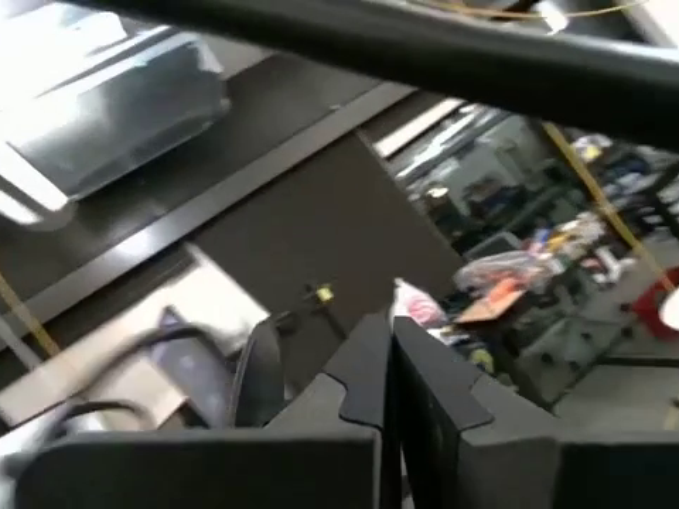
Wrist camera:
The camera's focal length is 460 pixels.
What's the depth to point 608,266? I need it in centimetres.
Roughly 359.1 cm.
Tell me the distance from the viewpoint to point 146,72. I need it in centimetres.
The depth is 232.3 cm.
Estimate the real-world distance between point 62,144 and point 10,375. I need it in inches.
59.8 in or so.
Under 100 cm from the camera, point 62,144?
No
